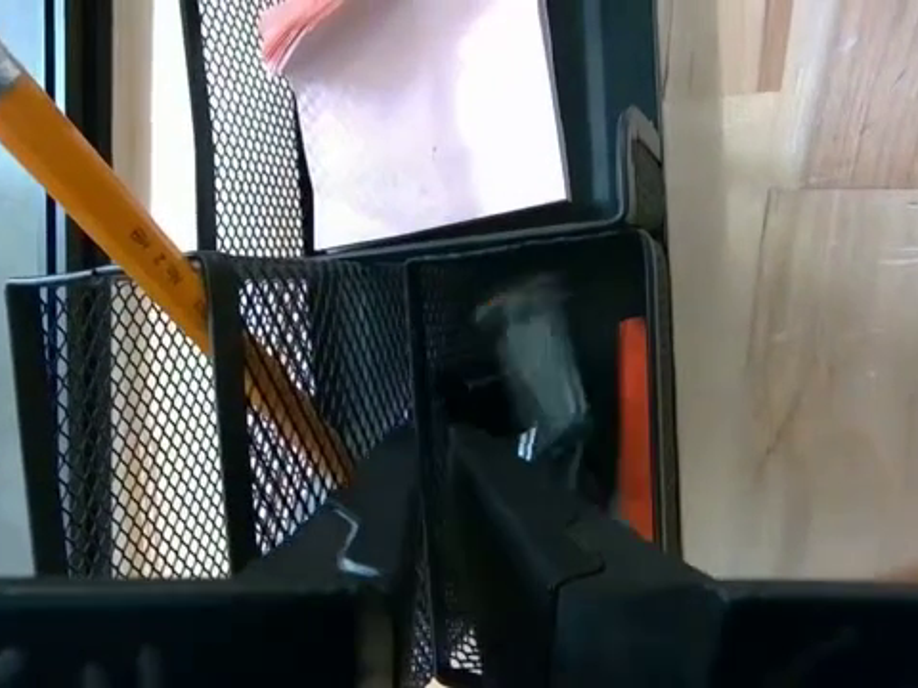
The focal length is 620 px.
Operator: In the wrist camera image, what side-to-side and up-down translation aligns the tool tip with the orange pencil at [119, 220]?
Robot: 1.6 inches left and 1.8 inches up
